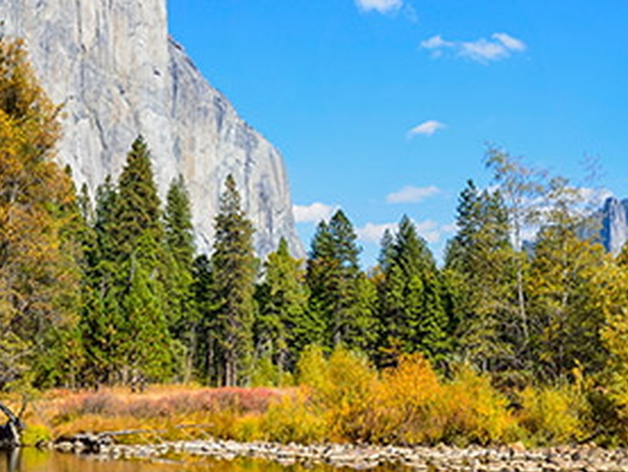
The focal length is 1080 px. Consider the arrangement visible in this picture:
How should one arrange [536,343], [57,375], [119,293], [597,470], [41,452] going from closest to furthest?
[597,470] < [41,452] < [536,343] < [57,375] < [119,293]

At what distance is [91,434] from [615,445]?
54.9ft

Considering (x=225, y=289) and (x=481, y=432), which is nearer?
(x=481, y=432)

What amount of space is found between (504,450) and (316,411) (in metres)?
6.93

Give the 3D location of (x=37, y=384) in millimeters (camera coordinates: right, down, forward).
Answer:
(-13873, 7526, 54608)

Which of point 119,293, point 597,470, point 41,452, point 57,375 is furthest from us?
point 119,293

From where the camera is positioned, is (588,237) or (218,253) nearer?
(588,237)

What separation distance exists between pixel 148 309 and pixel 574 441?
112 feet

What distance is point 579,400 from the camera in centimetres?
3326

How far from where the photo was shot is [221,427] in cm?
3641

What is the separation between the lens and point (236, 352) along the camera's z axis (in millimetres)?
77218

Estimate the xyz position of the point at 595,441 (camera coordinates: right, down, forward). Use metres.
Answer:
(8.81, 6.41, 32.83)

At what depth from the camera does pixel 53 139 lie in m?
46.8

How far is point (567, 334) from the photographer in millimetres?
38948

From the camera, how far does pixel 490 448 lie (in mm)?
31838

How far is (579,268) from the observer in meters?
39.5

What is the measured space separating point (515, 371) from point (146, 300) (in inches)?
1141

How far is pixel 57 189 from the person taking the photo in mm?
45768

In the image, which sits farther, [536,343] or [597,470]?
[536,343]

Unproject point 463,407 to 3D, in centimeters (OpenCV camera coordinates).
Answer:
(463, 528, 3266)

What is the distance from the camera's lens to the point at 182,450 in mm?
32658

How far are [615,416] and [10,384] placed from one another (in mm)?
22983

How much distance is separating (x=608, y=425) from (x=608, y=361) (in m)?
2.00
